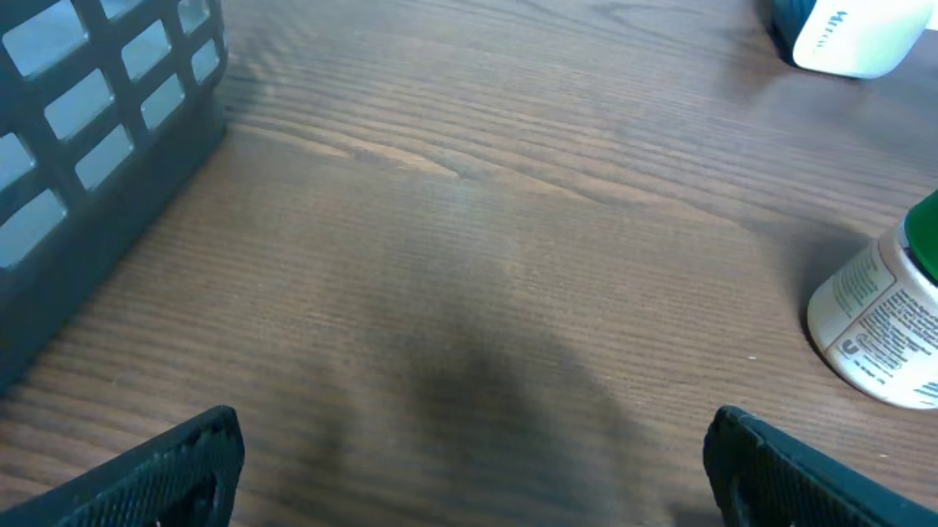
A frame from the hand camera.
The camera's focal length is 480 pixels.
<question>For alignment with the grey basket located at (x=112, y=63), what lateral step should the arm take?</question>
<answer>left 12.0 centimeters</answer>
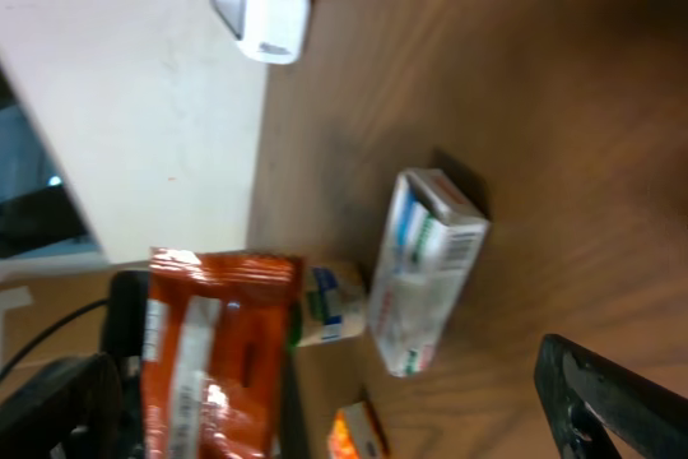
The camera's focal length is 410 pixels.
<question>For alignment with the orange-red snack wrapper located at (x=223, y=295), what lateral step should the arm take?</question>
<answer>left 3.1 centimeters</answer>
